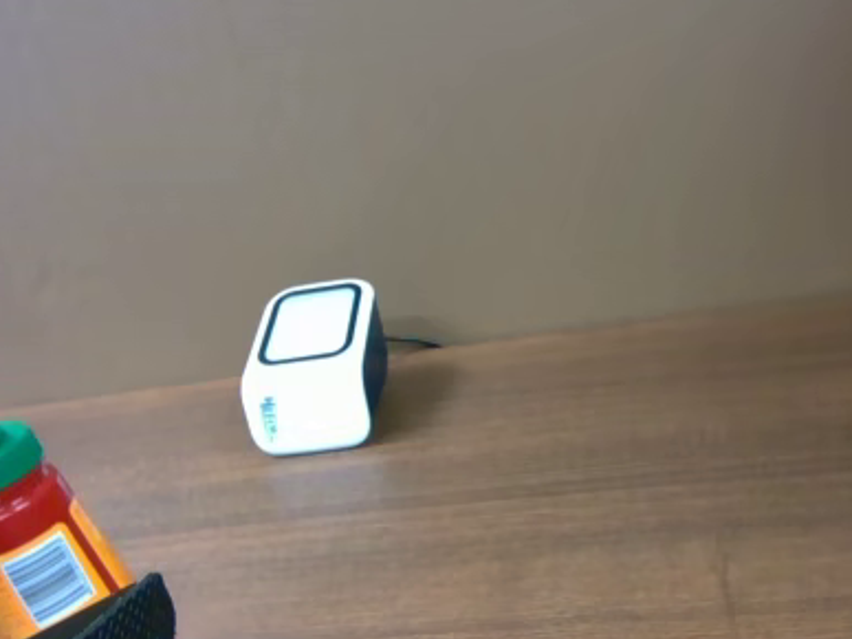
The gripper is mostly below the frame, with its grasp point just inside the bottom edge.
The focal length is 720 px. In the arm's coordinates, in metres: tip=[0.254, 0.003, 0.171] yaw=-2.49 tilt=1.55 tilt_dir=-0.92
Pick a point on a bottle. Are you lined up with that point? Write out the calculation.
Bottle: at (31, 565)
Spot straight below the gripper: below the picture
Gap right in the picture ≈ -0.190 m
Gap up in the picture ≈ 0.126 m
Picture right, in the arm's axes = (cos(yaw), sin(yaw)) = (cos(-2.49), sin(-2.49)) = (-0.795, -0.606)
Picture up, in the arm's axes = (-sin(yaw), cos(yaw)) = (0.606, -0.795)
Move = gap right * picture right + gap up * picture up = -0.190 * (-0.795, -0.606) + 0.126 * (0.606, -0.795) = (0.227, 0.015) m
Goal = tip + move = (0.254, 0.003) + (0.227, 0.015) = (0.481, 0.018) m
Length of the move = sqrt(0.227^2 + 0.015^2) = 0.227 m
Lined up (within 0.02 m)? 0.227 >= 0.02, so no
